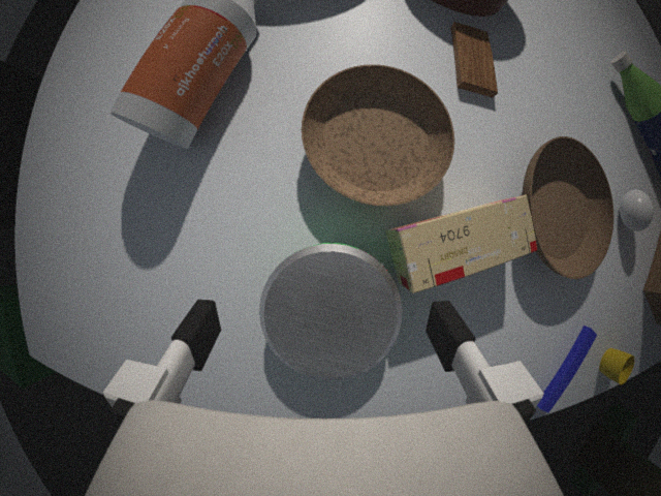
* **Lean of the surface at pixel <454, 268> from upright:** 90°
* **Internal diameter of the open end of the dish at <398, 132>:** 9.6 cm
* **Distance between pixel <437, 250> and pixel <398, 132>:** 8.8 cm
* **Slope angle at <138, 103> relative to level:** 19°
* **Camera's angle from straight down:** 3°
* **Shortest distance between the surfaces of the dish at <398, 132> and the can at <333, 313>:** 2.6 cm
